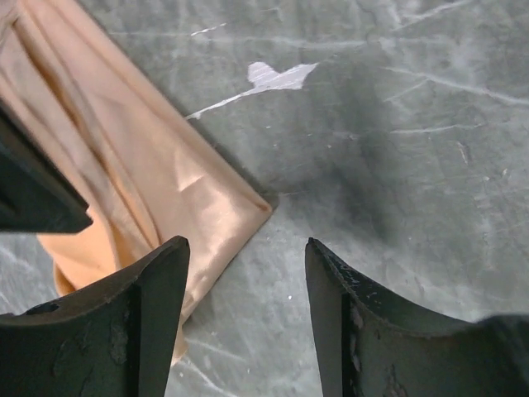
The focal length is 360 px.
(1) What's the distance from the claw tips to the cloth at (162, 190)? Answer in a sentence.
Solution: The fingertips are 7.6 centimeters from the cloth at (162, 190).
